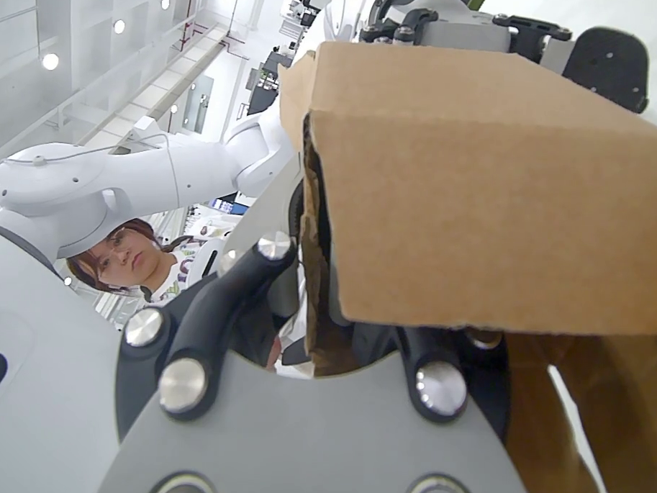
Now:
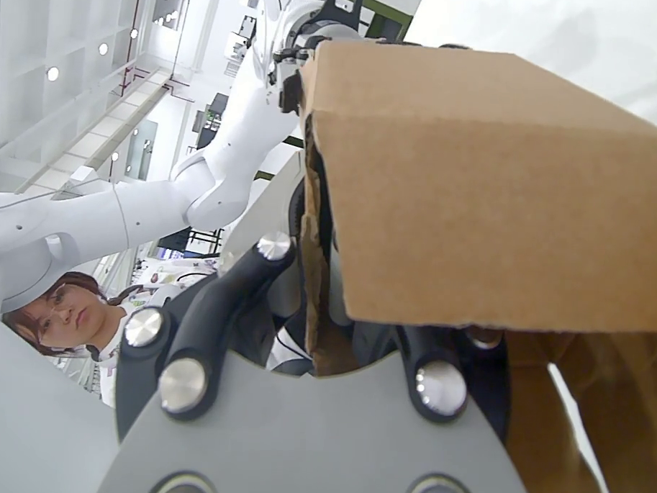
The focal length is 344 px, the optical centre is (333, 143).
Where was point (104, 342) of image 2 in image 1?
[156, 285]
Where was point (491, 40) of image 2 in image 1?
[601, 6]
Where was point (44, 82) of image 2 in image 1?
[111, 34]
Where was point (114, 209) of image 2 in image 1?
[166, 168]
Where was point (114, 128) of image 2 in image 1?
[173, 81]
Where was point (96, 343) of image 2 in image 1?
[148, 285]
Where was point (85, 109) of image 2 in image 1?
[148, 62]
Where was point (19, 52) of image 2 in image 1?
[89, 4]
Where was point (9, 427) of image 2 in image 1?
[54, 380]
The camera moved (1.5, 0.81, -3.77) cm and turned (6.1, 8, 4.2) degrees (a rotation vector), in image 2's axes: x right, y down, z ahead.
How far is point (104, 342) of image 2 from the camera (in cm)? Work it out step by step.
Same point in image 1: (156, 285)
Lens distortion: too large to triangulate
Depth by eye ≈ 76.3 cm
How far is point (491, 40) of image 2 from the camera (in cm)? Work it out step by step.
Same point in image 1: (601, 6)
Lens distortion: too large to triangulate
Depth by eye ≈ 38.1 cm
